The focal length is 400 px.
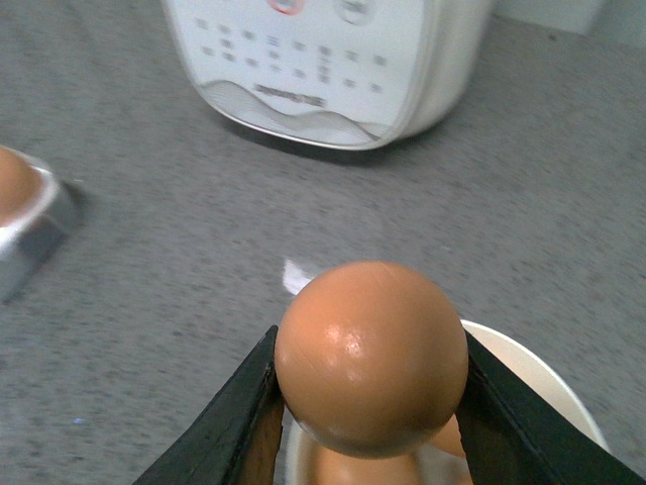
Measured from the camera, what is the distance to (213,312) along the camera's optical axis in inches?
8.78

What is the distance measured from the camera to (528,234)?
0.250 meters

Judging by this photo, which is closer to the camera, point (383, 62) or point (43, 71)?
point (383, 62)

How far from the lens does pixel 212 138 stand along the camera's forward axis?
30.5cm

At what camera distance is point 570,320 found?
216 mm

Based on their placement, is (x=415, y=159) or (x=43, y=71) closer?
(x=415, y=159)

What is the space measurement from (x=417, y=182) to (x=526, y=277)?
92mm

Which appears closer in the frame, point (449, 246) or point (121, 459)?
point (121, 459)

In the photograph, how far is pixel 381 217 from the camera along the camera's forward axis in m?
0.258

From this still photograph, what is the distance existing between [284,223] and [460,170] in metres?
0.130

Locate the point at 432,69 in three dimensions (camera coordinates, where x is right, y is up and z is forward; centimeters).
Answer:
(5.8, 9.5, 21.3)

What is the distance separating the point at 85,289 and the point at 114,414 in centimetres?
7.8

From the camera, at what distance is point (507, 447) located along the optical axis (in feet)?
0.235

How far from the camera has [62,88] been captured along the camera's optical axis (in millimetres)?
356

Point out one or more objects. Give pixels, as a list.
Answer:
- white bowl (550, 384)

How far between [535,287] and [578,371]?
0.049 meters

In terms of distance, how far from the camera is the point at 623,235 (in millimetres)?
248

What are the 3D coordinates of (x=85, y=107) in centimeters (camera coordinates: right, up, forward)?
(-20.1, 11.8, 33.6)
